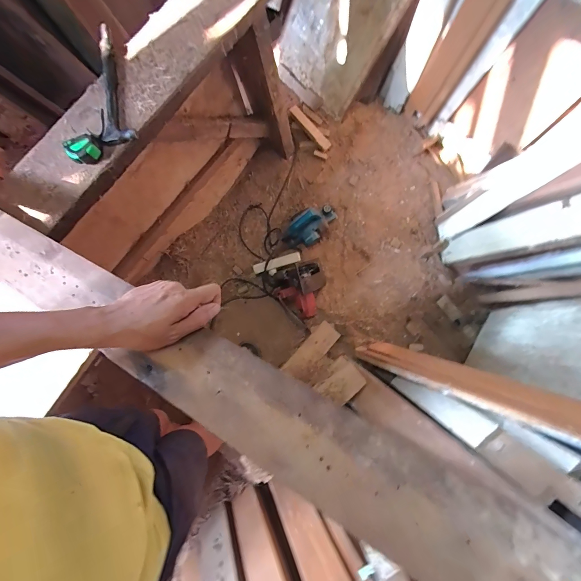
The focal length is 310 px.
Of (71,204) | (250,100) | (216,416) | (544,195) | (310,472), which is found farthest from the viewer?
(250,100)

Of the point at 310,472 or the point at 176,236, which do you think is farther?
the point at 176,236

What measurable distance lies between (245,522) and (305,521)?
0.735 feet

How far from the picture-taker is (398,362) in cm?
109.7

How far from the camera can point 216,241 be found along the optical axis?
1446 millimetres

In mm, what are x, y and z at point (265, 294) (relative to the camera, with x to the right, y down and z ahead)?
(-111, 16, 1421)

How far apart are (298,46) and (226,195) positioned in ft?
2.375

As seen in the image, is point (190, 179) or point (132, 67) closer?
point (132, 67)

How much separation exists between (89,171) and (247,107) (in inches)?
29.34

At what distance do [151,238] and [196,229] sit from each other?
0.225 m

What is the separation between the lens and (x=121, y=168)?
2.611 feet

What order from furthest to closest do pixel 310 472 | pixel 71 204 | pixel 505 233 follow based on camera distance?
pixel 505 233, pixel 71 204, pixel 310 472

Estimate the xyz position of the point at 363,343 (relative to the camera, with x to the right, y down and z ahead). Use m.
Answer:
(0.309, 0.225, 1.317)

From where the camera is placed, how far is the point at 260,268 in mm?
1373

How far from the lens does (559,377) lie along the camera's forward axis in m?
0.871

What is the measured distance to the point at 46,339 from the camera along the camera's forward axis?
0.352m

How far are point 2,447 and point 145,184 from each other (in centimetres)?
95.4

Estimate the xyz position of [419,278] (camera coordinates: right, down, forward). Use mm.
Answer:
(575, -55, 1370)

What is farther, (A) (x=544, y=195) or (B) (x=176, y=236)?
(B) (x=176, y=236)

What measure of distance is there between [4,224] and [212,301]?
1.475ft

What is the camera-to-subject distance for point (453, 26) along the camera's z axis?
114.9 cm

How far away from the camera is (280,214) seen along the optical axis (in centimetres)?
149.2

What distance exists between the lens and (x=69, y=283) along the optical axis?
0.478m
